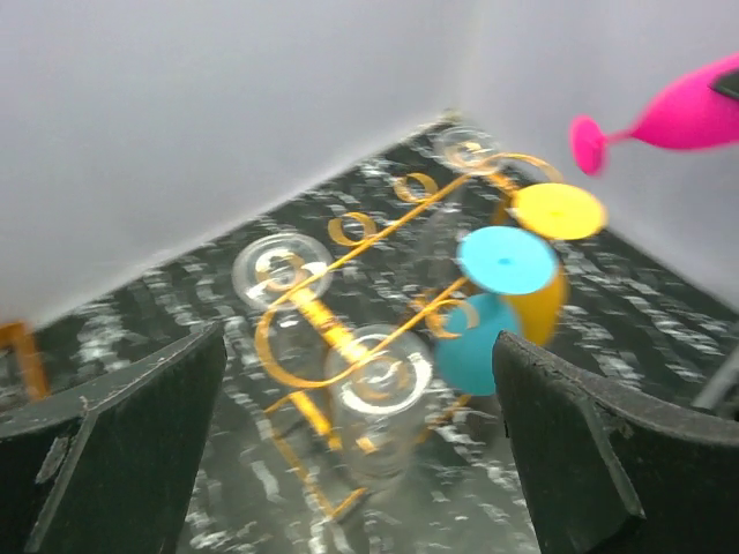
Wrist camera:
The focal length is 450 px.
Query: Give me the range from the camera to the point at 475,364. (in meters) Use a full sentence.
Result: Measured from the camera, the point at 475,364 is 0.437 m away.
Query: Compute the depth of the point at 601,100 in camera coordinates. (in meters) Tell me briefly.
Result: The point at 601,100 is at a depth of 0.797 m.
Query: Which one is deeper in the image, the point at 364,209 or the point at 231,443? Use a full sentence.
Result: Out of the point at 231,443 and the point at 364,209, the one further from the camera is the point at 364,209.
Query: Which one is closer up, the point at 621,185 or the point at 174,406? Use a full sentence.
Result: Measured from the camera, the closer of the point at 621,185 and the point at 174,406 is the point at 174,406.
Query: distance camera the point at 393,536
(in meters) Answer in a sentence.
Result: The camera's distance to the point at 393,536 comes out to 0.542 m.
